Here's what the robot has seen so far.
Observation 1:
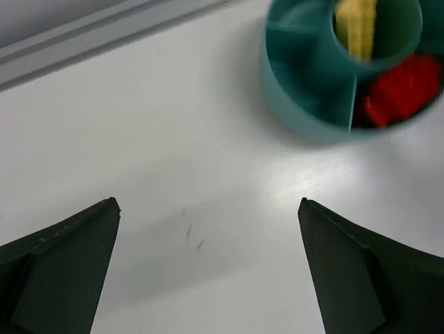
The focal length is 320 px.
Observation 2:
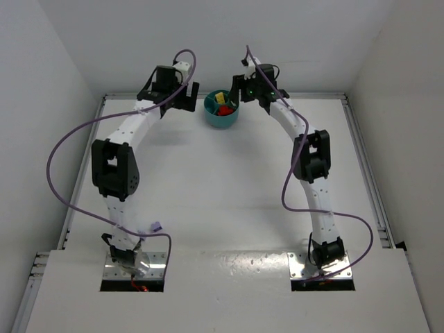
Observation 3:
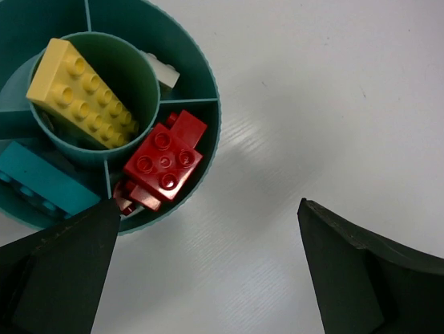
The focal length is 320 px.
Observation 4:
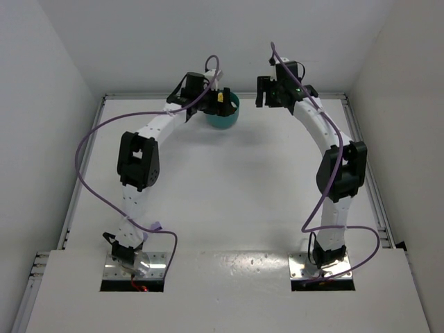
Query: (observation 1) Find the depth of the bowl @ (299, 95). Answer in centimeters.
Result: It's 30.6 cm away.
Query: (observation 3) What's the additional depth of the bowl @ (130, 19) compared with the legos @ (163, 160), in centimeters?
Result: My estimate is 3.7 cm.
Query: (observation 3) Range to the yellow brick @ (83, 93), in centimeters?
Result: It's roughly 16.4 cm from the lens.
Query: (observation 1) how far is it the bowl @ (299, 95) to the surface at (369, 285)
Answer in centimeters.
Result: 25.1 cm or so.
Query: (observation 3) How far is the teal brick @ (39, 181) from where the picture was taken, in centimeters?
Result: Depth: 19.3 cm.
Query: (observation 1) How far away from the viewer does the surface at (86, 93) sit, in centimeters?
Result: Its depth is about 33.9 cm.
